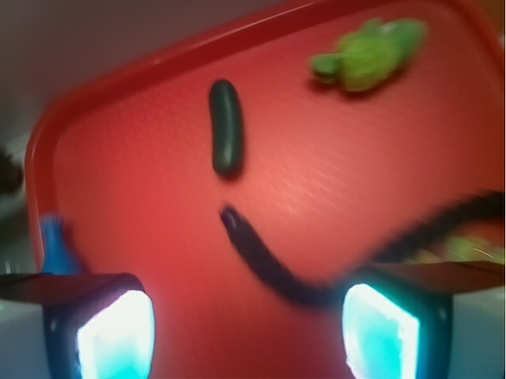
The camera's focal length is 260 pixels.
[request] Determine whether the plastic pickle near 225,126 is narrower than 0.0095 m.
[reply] nope
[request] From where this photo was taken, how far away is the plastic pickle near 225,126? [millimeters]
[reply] It's about 195 mm away.
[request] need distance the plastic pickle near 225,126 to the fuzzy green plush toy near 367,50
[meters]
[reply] About 0.110 m.
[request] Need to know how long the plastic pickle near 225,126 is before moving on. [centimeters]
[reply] It's 7.8 cm long.
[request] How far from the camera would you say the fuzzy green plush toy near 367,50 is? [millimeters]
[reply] Roughly 169 mm.
